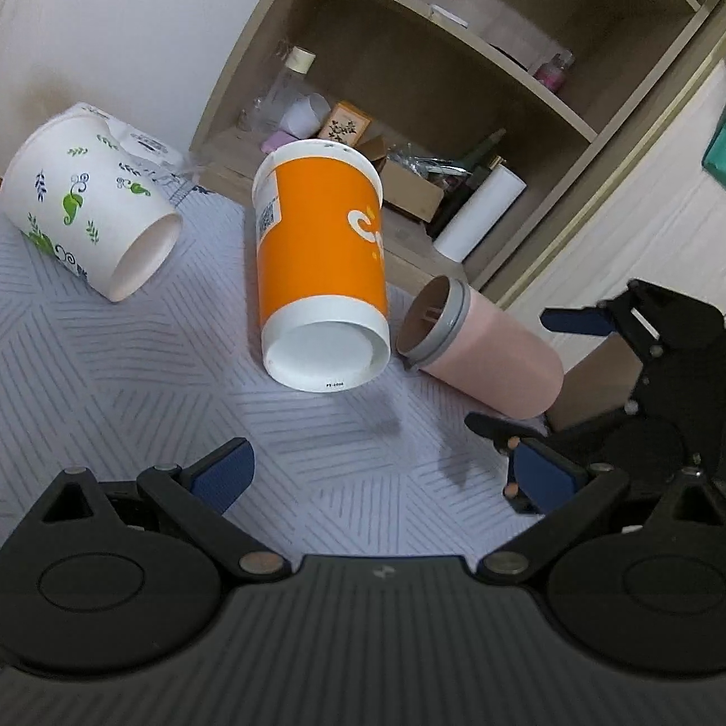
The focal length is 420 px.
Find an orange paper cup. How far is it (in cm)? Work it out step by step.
Pixel: (315, 190)
Opposite edges: (258, 269), (383, 261)
Size in pixels = √((383 - 258)² + (269 - 261)²) = 125 px
Physical size ≈ 6.4 cm
Depth = focal length × physical size / size in pixels = 420 × 6.4 / 125 = 21.5 cm
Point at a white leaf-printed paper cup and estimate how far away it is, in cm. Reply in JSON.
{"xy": [76, 195], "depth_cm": 13.3}
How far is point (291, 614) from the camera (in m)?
0.05
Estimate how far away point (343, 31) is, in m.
0.60
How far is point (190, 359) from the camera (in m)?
0.18
